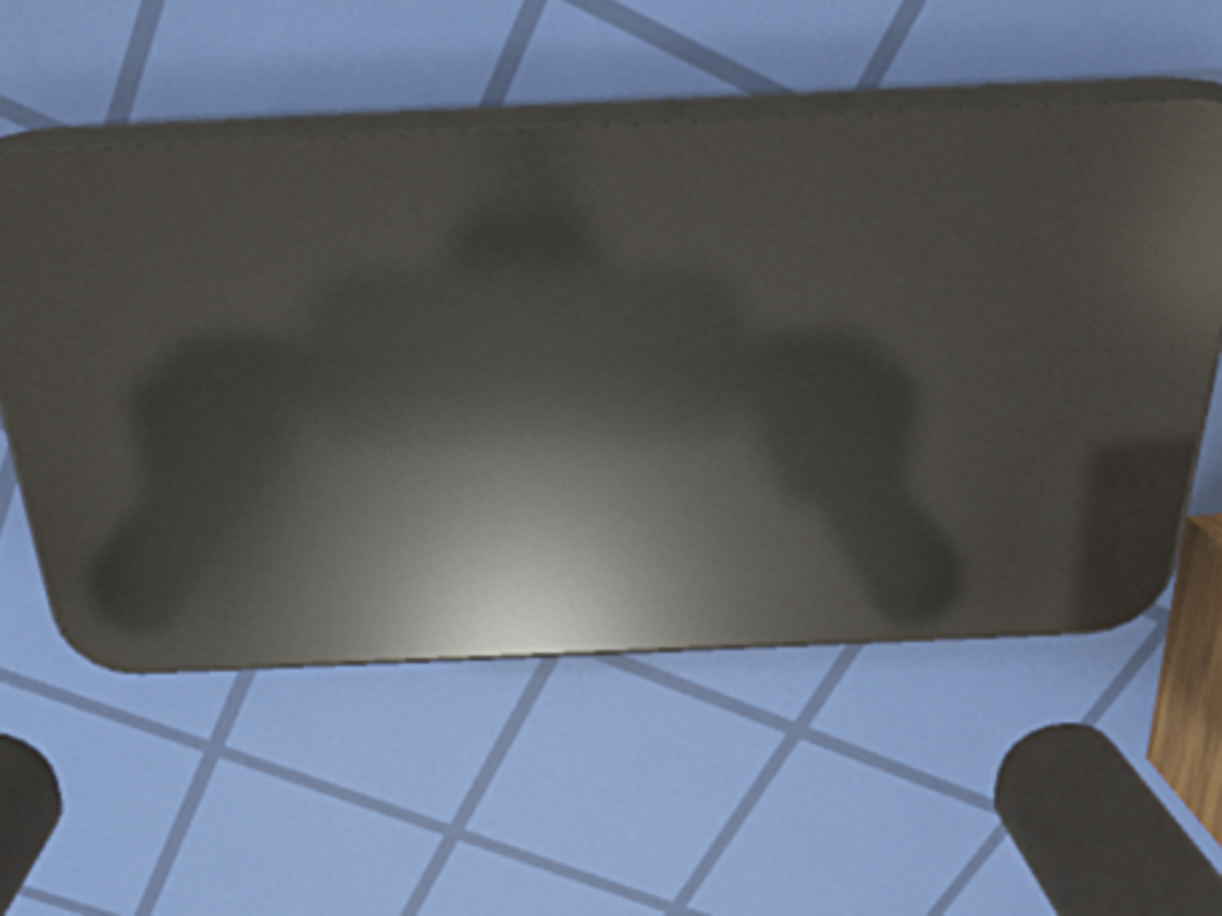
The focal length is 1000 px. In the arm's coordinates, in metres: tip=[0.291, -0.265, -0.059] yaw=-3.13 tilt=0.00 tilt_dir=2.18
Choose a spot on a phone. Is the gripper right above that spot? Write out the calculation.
Phone: pixel (605, 372)
Going straight down, the gripper lands at: (528, 635)
Error right in the picture ≈ 0.009 m
Error up in the picture ≈ 0.042 m
Picture right, in the arm's axes = (cos(yaw), sin(yaw)) = (cos(-3.13), sin(-3.13)) = (-1.000, -0.012)
Picture up, in the arm's axes = (-sin(yaw), cos(yaw)) = (0.012, -1.000)
Move = error right * picture right + error up * picture up = 0.009 * (-1.000, -0.012) + 0.042 * (0.012, -1.000) = (-0.008, -0.042) m
New position = tip + move = (0.291, -0.265) + (-0.008, -0.042) = (0.283, -0.307) m
Distance to move = sqrt((-0.008)^2 + (-0.042)^2) = 0.043 m
Lined up (within 0.02 m)? 0.043 >= 0.02, so no
